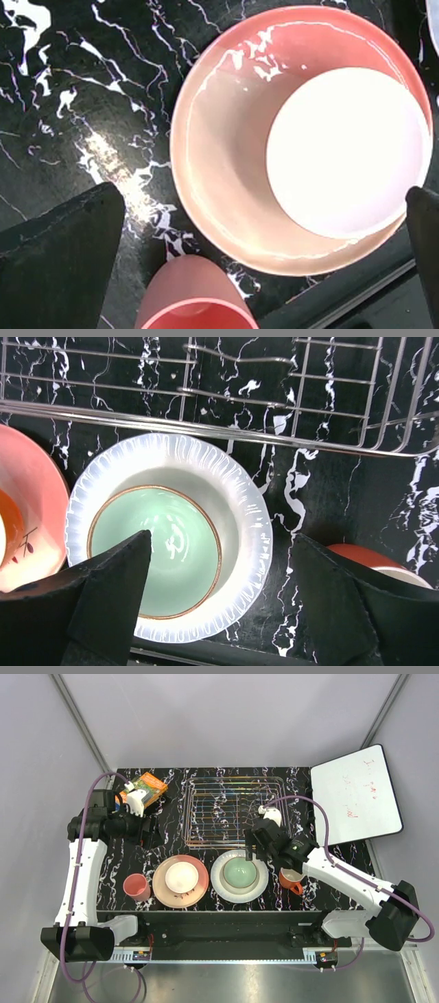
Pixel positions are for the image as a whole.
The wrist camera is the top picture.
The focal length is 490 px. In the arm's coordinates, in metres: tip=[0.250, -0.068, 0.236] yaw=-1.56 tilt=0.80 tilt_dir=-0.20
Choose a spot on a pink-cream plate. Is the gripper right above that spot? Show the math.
Pink-cream plate: at (222, 149)
Where the gripper would land: (205, 130)
Offset right in the image ≈ 0.013 m
Offset up in the image ≈ -0.015 m
Image right, in the arm's axes = (cos(yaw), sin(yaw)) = (cos(-1.56), sin(-1.56)) = (0.011, -1.000)
Image up, in the arm's axes = (-sin(yaw), cos(yaw)) = (1.000, 0.011)
Move = offset right × image right + offset up × image up = 0.013 × (0.011, -1.000) + (-0.015) × (1.000, 0.011) = (-0.015, -0.013) m
New position = tip + move = (0.250, -0.068) + (-0.015, -0.013) = (0.235, -0.081) m
Distance to move = √((-0.015)² + (-0.013)²) = 0.01985 m
Lined up (within 0.02 m)? 0.01985 < 0.02, so yes
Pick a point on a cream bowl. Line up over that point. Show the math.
Cream bowl: at (345, 149)
Where the gripper would land: (205, 130)
Offset right in the image ≈ 0.093 m
Offset up in the image ≈ -0.010 m
Image right, in the arm's axes = (cos(yaw), sin(yaw)) = (cos(-1.56), sin(-1.56)) = (0.011, -1.000)
Image up, in the arm's axes = (-sin(yaw), cos(yaw)) = (1.000, 0.011)
Move = offset right × image right + offset up × image up = 0.093 × (0.011, -1.000) + (-0.010) × (1.000, 0.011) = (-0.009, -0.093) m
New position = tip + move = (0.250, -0.068) + (-0.009, -0.093) = (0.241, -0.161) m
Distance to move = √((-0.009)² + (-0.093)²) = 0.093 m
Already lined up (within 0.02 m)? 0.093 ≥ 0.02, so no
